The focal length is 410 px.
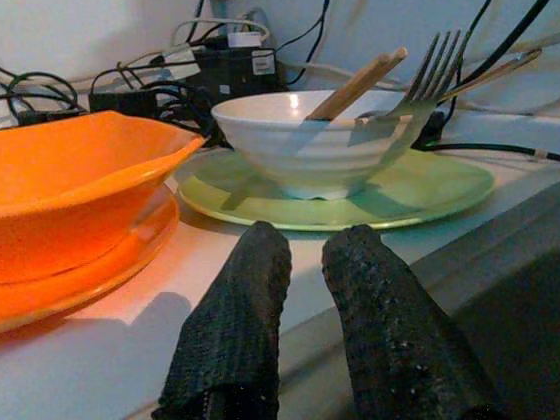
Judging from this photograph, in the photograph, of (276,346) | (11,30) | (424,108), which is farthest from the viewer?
(11,30)

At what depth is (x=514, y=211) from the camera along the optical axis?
0.271 meters

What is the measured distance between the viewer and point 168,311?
0.615ft

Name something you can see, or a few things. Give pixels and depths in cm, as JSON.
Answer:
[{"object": "white bowl", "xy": [312, 142], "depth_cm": 23.8}, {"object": "green plate", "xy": [441, 191], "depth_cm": 28.5}]

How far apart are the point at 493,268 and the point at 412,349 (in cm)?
17.9

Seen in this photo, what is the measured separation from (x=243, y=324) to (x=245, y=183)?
265 millimetres

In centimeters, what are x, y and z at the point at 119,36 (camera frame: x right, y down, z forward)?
(-26.2, -28.3, 64.8)

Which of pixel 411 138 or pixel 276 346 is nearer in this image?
pixel 276 346

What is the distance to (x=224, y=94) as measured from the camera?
58.1 centimetres

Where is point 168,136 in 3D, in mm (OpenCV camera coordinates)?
(-73, -47, 260)

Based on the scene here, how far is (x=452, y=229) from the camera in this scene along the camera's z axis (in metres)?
0.252

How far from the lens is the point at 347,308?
85 millimetres

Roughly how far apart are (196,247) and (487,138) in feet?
1.051

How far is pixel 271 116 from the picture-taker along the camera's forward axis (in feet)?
1.140

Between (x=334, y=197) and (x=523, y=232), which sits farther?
(x=334, y=197)

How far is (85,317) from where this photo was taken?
0.185m

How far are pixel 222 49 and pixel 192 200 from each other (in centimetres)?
38.7

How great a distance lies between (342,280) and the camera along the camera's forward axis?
8.9cm
